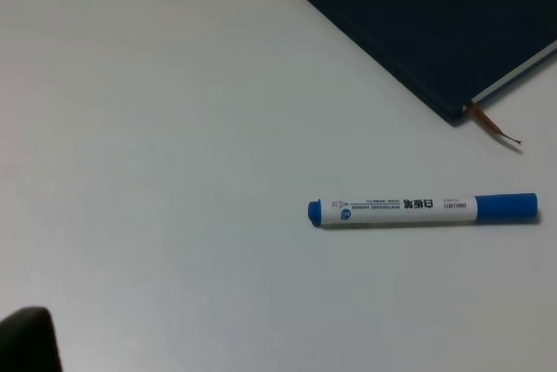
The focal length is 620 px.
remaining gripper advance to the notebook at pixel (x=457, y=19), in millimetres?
382mm or so.
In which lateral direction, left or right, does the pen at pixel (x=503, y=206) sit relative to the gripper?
Right, no doubt.
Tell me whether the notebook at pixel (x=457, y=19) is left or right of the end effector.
I'm going with right.
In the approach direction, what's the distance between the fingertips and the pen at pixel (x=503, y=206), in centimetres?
24.9cm ahead.
